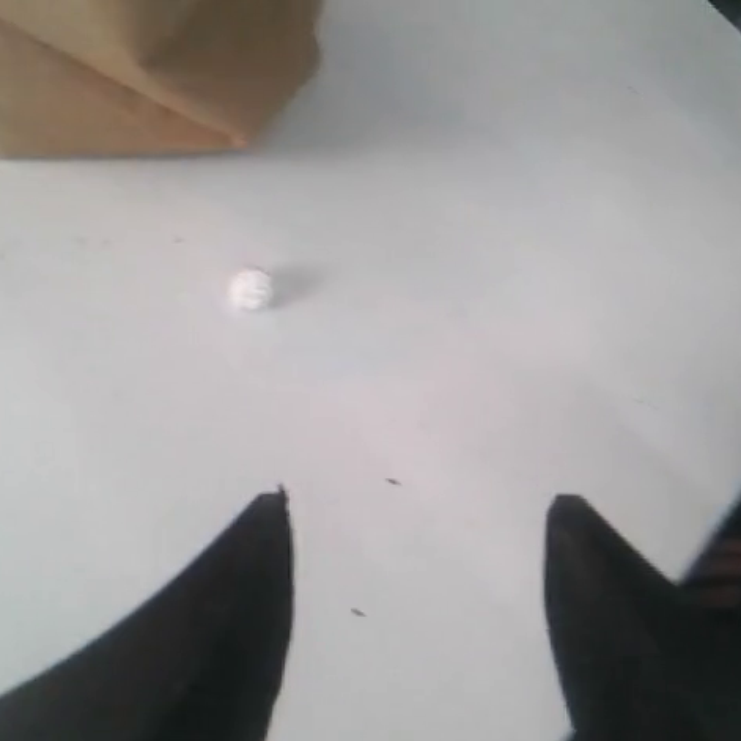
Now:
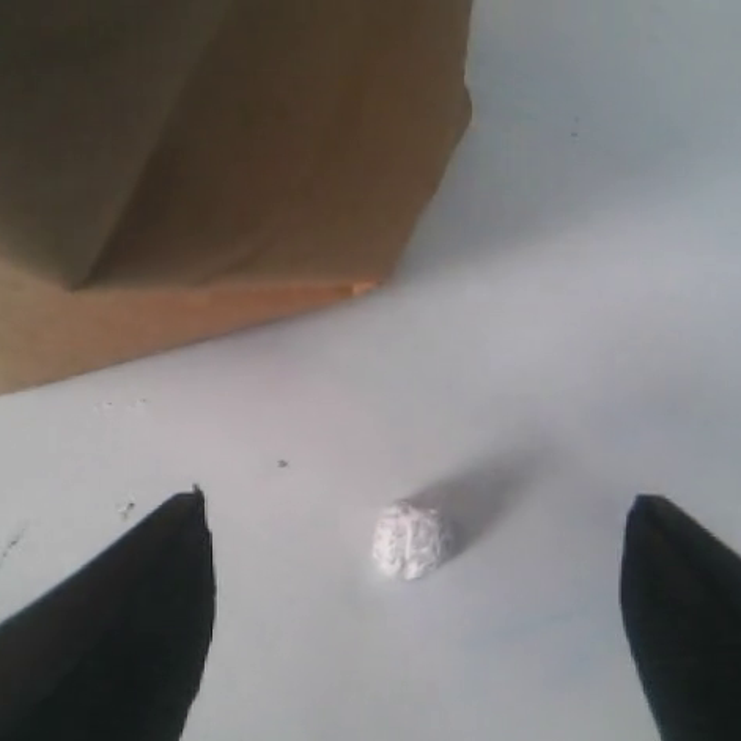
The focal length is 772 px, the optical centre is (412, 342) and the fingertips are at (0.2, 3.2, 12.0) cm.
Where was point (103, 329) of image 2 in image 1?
[75, 127]
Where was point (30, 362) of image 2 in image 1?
[23, 137]
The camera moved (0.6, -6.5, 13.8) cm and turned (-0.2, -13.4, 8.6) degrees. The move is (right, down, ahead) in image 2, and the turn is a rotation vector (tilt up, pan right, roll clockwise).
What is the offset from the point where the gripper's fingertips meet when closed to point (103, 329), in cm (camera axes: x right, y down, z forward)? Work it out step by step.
Match in image 1: (75, 127)
Lens distortion: small
With the camera's turn undone = (75, 127) rotated by (0.2, 13.4, -8.6) degrees = (247, 176)
Parallax in y = 176 − 329 = -153 px
Pixels from centre = 176 − 342 = -166 px
Depth = (focal length × move down − pixels from centre × move ahead) / parallax = (772 × (-6.5) − (-166) × 13.8) / (-153) = (-5018 − (-2290.8)) / (-153) = -2727.2 / (-153) = 17.8 cm
Right of the camera = (x − centre x) × depth / focal length = (103 − 412) × 17.8 / 772 = -7.1 cm
Down from the camera = (y − centre y) × depth / focal length = (329 − 342) × 17.8 / 772 = -0.3 cm
From the fingertips = (right, down, depth) − fingertips = (-7.1, -0.3, 17.8) − (0.2, 3.2, 12.0) = (-7.3, -3.5, 5.8) cm
Between the fingers? no
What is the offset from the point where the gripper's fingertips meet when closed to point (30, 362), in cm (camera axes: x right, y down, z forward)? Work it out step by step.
Match in image 1: (23, 137)
Lens distortion: small
With the camera's turn undone = (23, 137) rotated by (0.2, 13.4, -8.6) degrees = (205, 194)
Parallax in x = 205 − 30 = 175 px
Pixels from centre = 205 − 412 = -207 px
Depth = (focal length × move right − pixels from centre × move ahead) / parallax = (772 × 0.6 − (-207) × 13.8) / 175 = (463.2 − (-2856.6)) / 175 = 3319.8 / 175 = 19.0 cm
Right of the camera = (x − centre x) × depth / focal length = (30 − 412) × 19.0 / 772 = -9.4 cm
Down from the camera = (y − centre y) × depth / focal length = (362 − 342) × 19.0 / 772 = 0.5 cm
From the fingertips = (right, down, depth) − fingertips = (-9.4, 0.5, 19.0) − (0.2, 3.2, 12.0) = (-9.6, -2.7, 7.0) cm
Between the fingers? no
